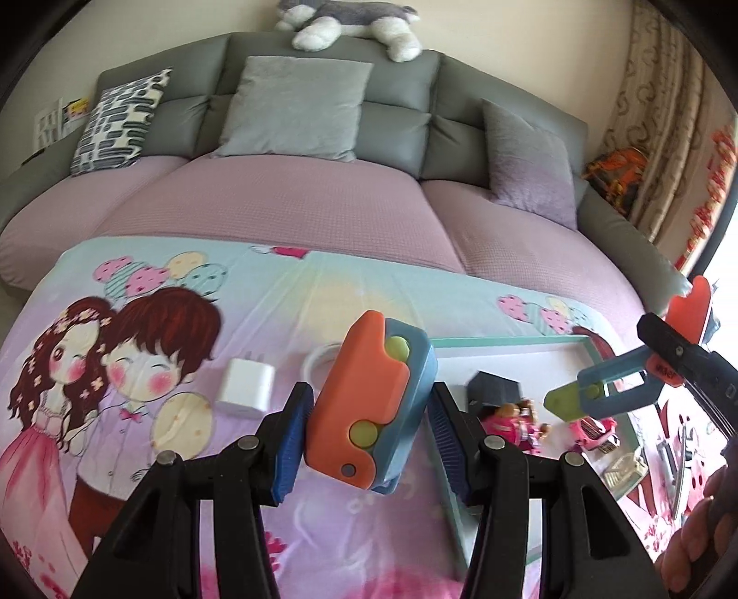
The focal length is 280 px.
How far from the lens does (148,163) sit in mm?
611

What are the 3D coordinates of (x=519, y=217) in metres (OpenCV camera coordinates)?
(0.434, -0.286, 0.694)

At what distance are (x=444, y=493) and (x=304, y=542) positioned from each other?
11.8 cm

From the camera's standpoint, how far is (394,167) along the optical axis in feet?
2.752

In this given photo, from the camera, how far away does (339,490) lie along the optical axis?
0.627 feet

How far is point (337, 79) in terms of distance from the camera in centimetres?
61.3

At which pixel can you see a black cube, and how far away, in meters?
(496, 387), 0.245 meters

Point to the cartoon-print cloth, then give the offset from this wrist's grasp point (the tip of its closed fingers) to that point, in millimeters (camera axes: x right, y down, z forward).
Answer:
(139, 369), offset (-224, 16, 77)

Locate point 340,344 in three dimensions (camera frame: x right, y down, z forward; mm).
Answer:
(-25, 25, 259)

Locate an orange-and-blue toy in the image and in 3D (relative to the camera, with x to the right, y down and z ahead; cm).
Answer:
[371,403], at (0.2, 3.2, 10.3)

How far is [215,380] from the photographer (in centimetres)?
22.7

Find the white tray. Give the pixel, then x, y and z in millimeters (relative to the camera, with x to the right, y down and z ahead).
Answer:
[540, 359], at (228, 55, 321)

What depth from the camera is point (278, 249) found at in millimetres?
380

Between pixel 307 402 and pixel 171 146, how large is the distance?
109.1 centimetres

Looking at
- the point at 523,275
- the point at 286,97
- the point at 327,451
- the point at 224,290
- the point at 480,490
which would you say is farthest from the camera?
the point at 286,97

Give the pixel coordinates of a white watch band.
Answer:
[318, 362]

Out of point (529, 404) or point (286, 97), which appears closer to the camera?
point (529, 404)

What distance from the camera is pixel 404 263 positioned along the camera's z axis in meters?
0.440

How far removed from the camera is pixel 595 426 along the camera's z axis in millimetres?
234

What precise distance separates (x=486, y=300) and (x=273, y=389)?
0.312 metres

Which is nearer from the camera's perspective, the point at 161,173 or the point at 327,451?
the point at 327,451

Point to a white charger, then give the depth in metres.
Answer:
(247, 387), 0.209 metres

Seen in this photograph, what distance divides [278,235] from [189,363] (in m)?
0.255
